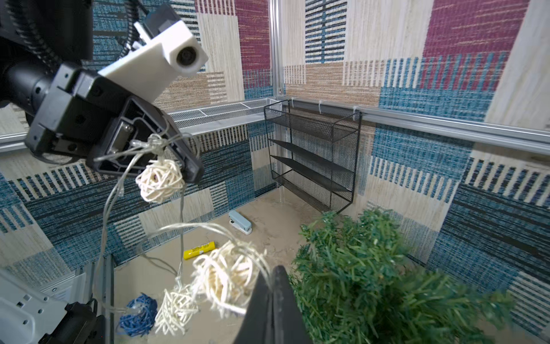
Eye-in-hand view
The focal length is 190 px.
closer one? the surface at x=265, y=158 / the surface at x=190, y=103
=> the surface at x=190, y=103
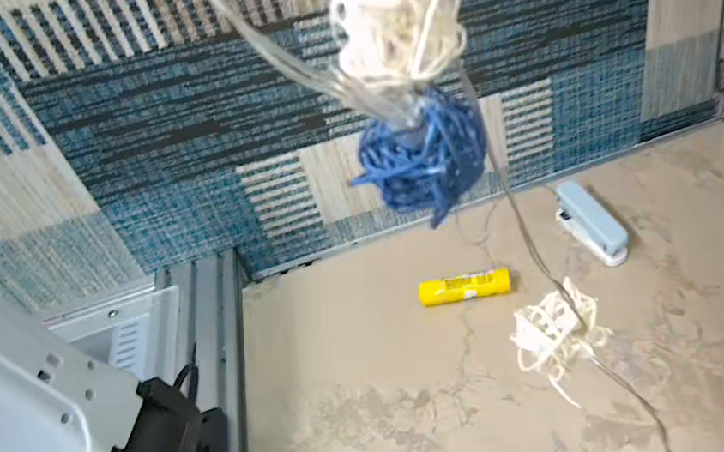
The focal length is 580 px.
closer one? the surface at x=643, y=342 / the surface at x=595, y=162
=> the surface at x=643, y=342
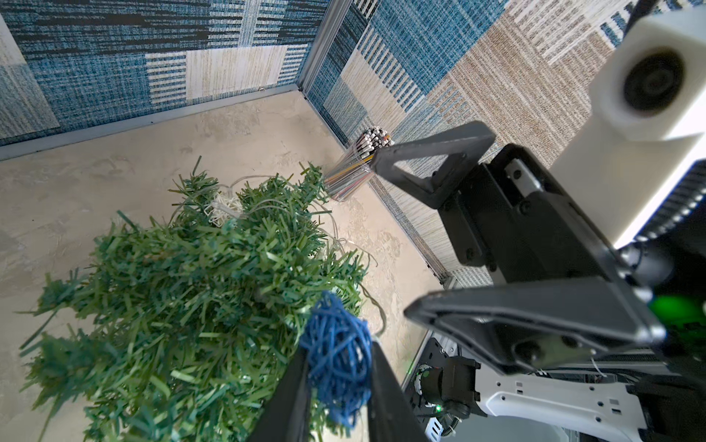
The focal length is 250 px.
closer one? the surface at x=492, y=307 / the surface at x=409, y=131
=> the surface at x=492, y=307
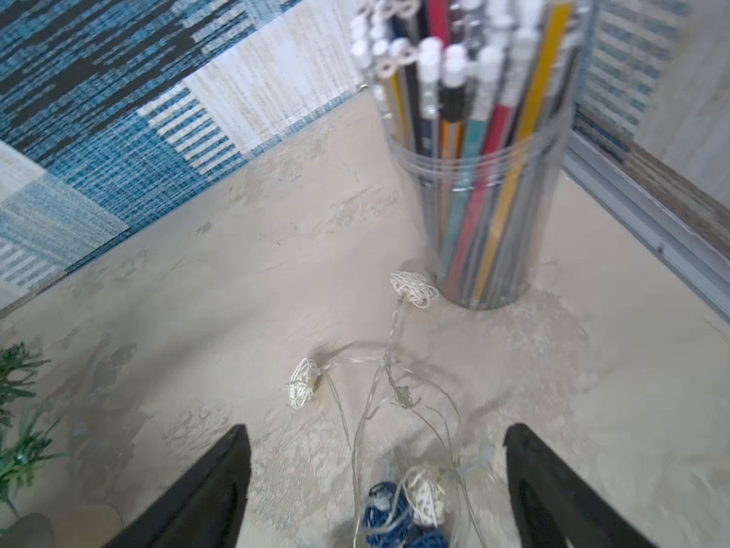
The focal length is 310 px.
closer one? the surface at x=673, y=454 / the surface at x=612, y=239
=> the surface at x=673, y=454
